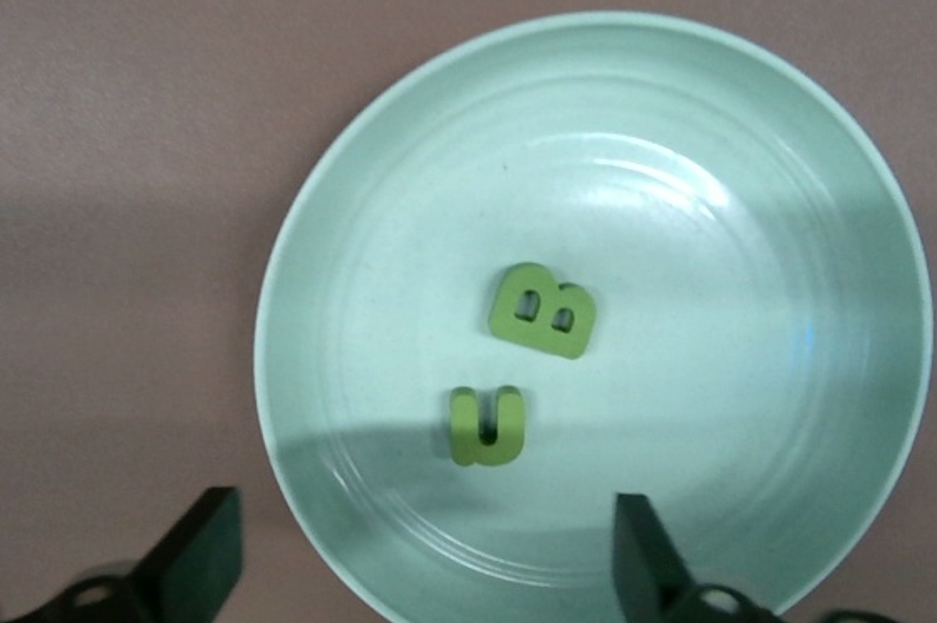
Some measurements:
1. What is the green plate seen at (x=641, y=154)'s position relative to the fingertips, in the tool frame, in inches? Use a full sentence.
The arm brings its fingertips to the green plate by translating the gripper 2 inches to the right, 4 inches up and 2 inches forward.
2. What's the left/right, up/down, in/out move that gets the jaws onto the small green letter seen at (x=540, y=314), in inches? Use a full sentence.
The end effector reaches the small green letter seen at (x=540, y=314) with its fingertips after moving 1 inch to the right, 2 inches up and 1 inch forward.
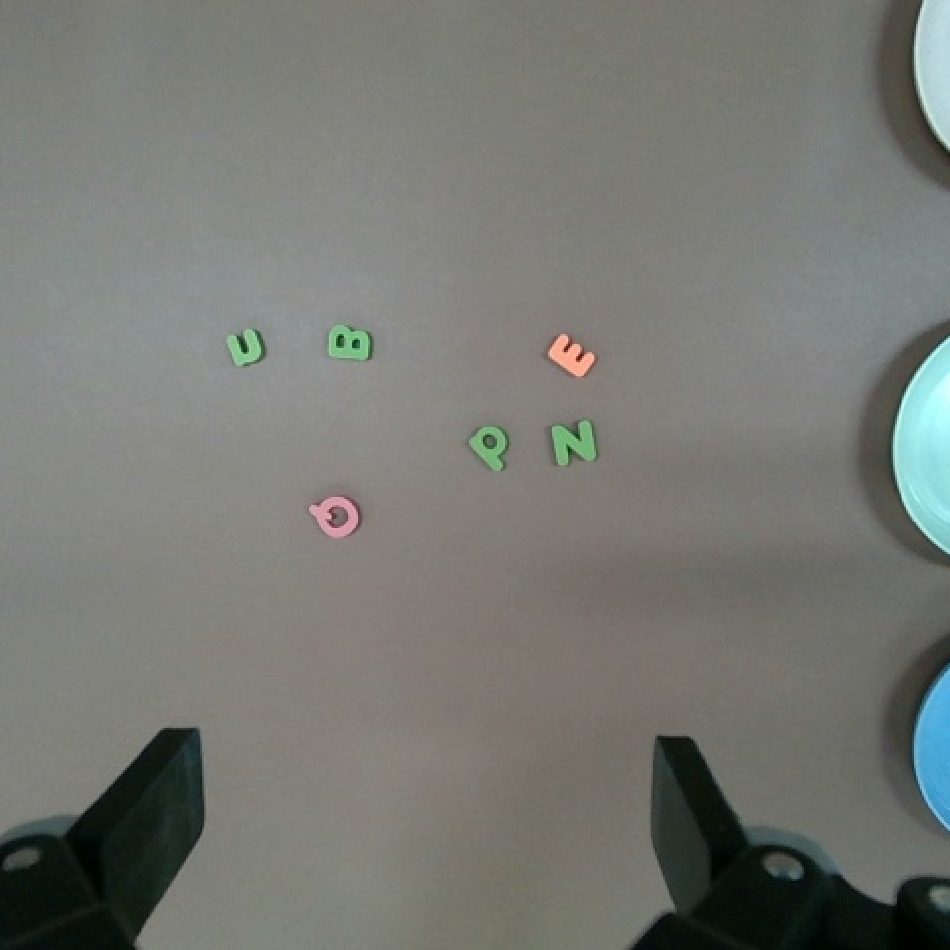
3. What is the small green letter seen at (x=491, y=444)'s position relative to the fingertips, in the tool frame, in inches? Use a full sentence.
The arm brings its fingertips to the small green letter seen at (x=491, y=444) by translating the gripper 1 inch to the right, 2 inches up and 17 inches forward.
